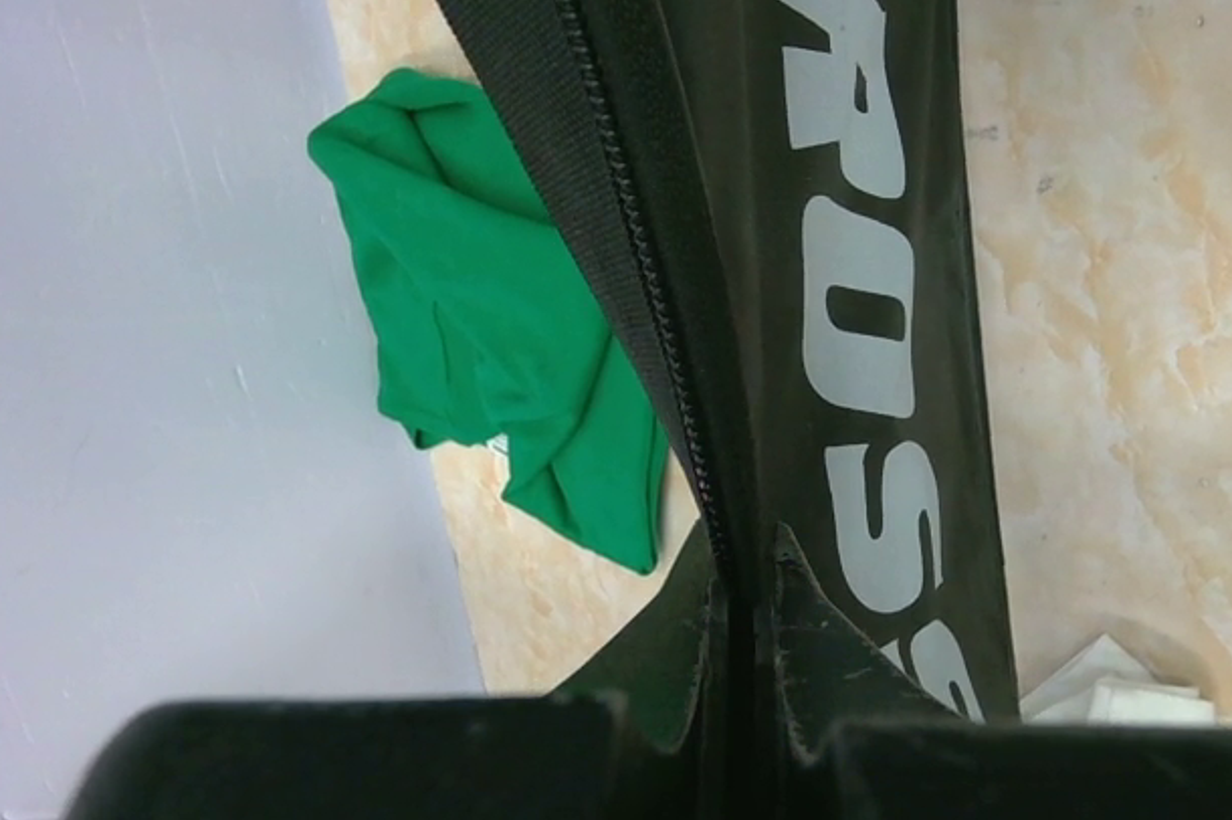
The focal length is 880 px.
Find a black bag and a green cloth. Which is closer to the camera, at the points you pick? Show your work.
Black bag: at (788, 162), depth ≈ 16.2 cm
Green cloth: at (497, 350), depth ≈ 41.4 cm
Compare the depths: 16.2 < 41.4
Closer: black bag
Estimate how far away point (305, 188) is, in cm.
51.6
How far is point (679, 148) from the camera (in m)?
0.094
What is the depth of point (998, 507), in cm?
31.0
